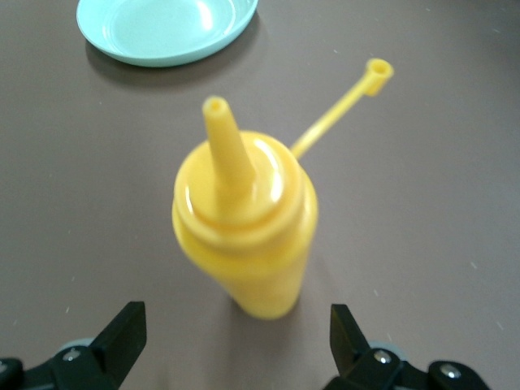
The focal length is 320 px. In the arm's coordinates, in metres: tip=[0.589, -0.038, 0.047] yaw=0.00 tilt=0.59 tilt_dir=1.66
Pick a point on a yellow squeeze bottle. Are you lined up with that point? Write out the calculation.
Yellow squeeze bottle: pixel (244, 209)
Going straight down, the gripper lands at: (241, 310)
Gap right in the image ≈ 0.012 m
Gap up in the image ≈ 0.013 m
Image right, in the arm's axes = (cos(yaw), sin(yaw)) = (cos(0.00), sin(0.00)) = (1.000, 0.000)
Image up, in the arm's axes = (-sin(yaw), cos(yaw)) = (0.000, 1.000)
Move = gap right · image right + gap up · image up = 0.012 · (1.000, 0.000) + 0.013 · (0.000, 1.000) = (0.012, 0.013) m
New position = tip + move = (0.589, -0.038) + (0.012, 0.013) = (0.601, -0.025) m
Length of the move = √(0.012² + 0.013²) = 0.018 m
Lined up (within 0.02 m)? 0.018 < 0.02, so yes
